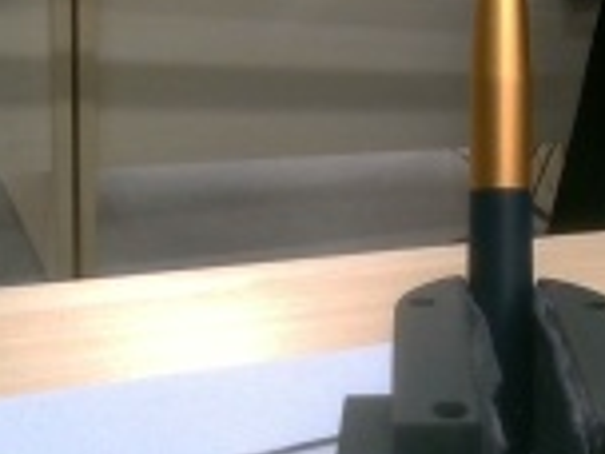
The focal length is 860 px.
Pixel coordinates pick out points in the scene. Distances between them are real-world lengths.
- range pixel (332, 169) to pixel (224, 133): 0.54 metres
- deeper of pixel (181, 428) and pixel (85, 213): Pixel (85, 213)
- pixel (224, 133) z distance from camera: 1.53 metres
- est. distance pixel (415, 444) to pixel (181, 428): 0.20 metres
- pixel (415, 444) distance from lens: 0.08 metres
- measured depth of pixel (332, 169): 2.03 metres
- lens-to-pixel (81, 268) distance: 1.51 metres
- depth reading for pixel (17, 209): 1.52 metres
